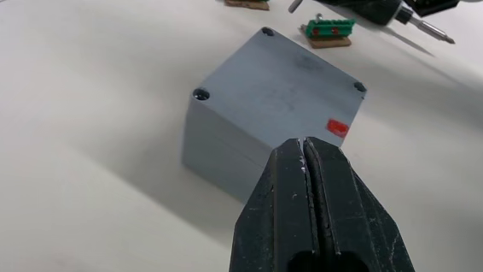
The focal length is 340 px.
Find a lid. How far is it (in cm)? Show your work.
Pixel: (283, 79)
Endpoints: (226, 61), (344, 131)
Size in pixels = √((344 - 226)² + (131 - 61)²) = 137 px
Physical size ≈ 6.6 cm
Depth = focal length × physical size / size in pixels = 340 × 6.6 / 137 = 16.4 cm
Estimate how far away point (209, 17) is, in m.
0.275
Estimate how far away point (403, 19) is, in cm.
33.6
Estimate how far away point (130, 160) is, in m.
0.175
